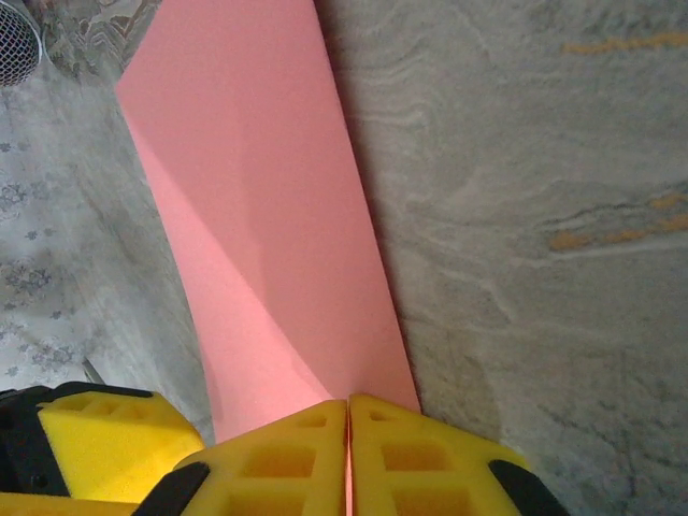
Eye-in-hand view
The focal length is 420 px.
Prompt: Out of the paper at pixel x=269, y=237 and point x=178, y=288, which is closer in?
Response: the paper at pixel x=269, y=237

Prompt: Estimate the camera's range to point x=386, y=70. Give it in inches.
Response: 2.6 inches

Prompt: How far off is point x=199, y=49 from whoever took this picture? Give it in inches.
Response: 4.2 inches

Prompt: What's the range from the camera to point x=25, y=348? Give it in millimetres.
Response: 564 millimetres

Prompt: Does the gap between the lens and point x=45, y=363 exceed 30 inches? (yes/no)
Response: no

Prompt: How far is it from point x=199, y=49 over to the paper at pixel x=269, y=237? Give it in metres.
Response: 0.052 metres

